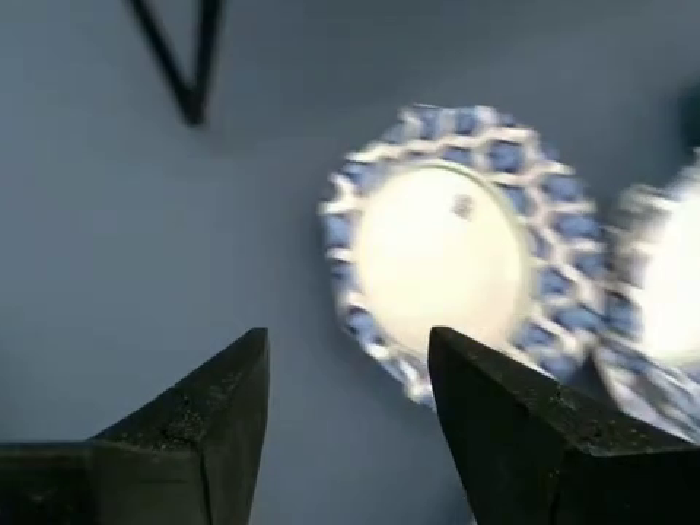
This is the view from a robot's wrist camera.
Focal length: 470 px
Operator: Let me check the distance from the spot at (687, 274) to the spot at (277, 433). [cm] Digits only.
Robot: 30.8
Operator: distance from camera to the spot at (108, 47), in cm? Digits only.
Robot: 25.8
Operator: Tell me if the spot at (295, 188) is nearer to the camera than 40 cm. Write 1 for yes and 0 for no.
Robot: 1
